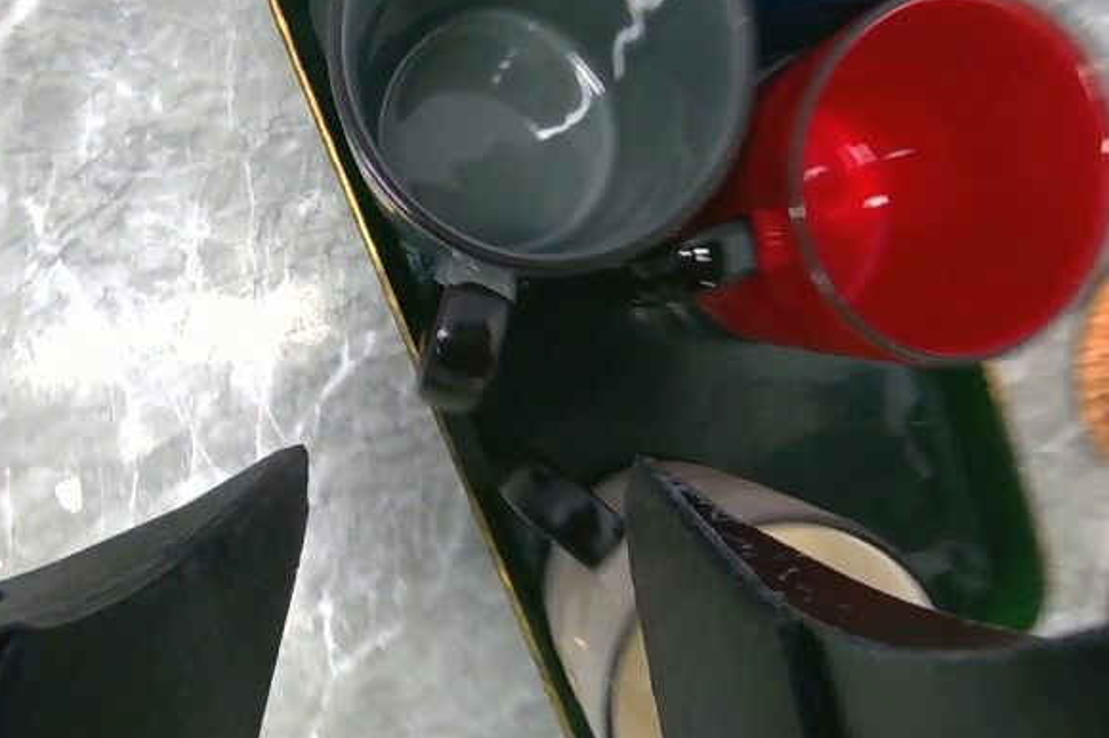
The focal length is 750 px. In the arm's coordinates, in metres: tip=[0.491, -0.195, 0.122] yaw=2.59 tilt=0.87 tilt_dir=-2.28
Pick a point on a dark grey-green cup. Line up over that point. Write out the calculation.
Dark grey-green cup: pixel (537, 79)
Spot straight below the gripper: (424, 425)
Offset right in the picture ≈ 0.031 m
Offset up in the picture ≈ 0.107 m
Picture right, in the arm's axes = (cos(yaw), sin(yaw)) = (cos(2.59), sin(2.59)) = (-0.852, 0.524)
Picture up, in the arm's axes = (-sin(yaw), cos(yaw)) = (-0.524, -0.852)
Move = offset right × picture right + offset up × picture up = 0.031 × (-0.852, 0.524) + 0.107 × (-0.524, -0.852) = (-0.082, -0.075) m
Target = tip + move = (0.491, -0.195) + (-0.082, -0.075) = (0.409, -0.270) m
Length of the move = √((-0.082)² + (-0.075)²) = 0.111 m
Lined up to begin with (within 0.02 m)? 0.111 ≥ 0.02, so no
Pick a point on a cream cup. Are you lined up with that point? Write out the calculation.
Cream cup: pixel (604, 634)
Spot straight below the gripper: (424, 425)
Offset right in the picture ≈ 0.036 m
Offset up in the picture ≈ -0.043 m
Picture right, in the arm's axes = (cos(yaw), sin(yaw)) = (cos(2.59), sin(2.59)) = (-0.852, 0.524)
Picture up, in the arm's axes = (-sin(yaw), cos(yaw)) = (-0.524, -0.852)
Move = offset right × picture right + offset up × picture up = 0.036 × (-0.852, 0.524) + (-0.043) × (-0.524, -0.852) = (-0.008, 0.055) m
Target = tip + move = (0.491, -0.195) + (-0.008, 0.055) = (0.483, -0.140) m
Length of the move = √((-0.008)² + 0.055²) = 0.056 m
Lined up (within 0.02 m)? 0.056 ≥ 0.02, so no
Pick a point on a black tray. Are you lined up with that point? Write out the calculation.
Black tray: pixel (840, 435)
Spot straight below the gripper: (424, 425)
Offset right in the picture ≈ 0.149 m
Offset up in the picture ≈ -0.003 m
Picture right, in the arm's axes = (cos(yaw), sin(yaw)) = (cos(2.59), sin(2.59)) = (-0.852, 0.524)
Picture up, in the arm's axes = (-sin(yaw), cos(yaw)) = (-0.524, -0.852)
Move = offset right × picture right + offset up × picture up = 0.149 × (-0.852, 0.524) + (-0.003) × (-0.524, -0.852) = (-0.125, 0.081) m
Target = tip + move = (0.491, -0.195) + (-0.125, 0.081) = (0.366, -0.114) m
Length of the move = √((-0.125)² + 0.081²) = 0.149 m
Lined up (within 0.02 m)? 0.149 ≥ 0.02, so no
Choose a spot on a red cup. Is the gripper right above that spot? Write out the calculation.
Red cup: pixel (928, 166)
Spot straight below the gripper: (424, 425)
Offset right in the picture ≈ 0.142 m
Offset up in the picture ≈ 0.080 m
Picture right, in the arm's axes = (cos(yaw), sin(yaw)) = (cos(2.59), sin(2.59)) = (-0.852, 0.524)
Picture up, in the arm's axes = (-sin(yaw), cos(yaw)) = (-0.524, -0.852)
Move = offset right × picture right + offset up × picture up = 0.142 × (-0.852, 0.524) + 0.080 × (-0.524, -0.852) = (-0.163, 0.006) m
Target = tip + move = (0.491, -0.195) + (-0.163, 0.006) = (0.328, -0.189) m
Length of the move = √((-0.163)² + 0.006²) = 0.163 m
Lined up (within 0.02 m)? 0.163 ≥ 0.02, so no
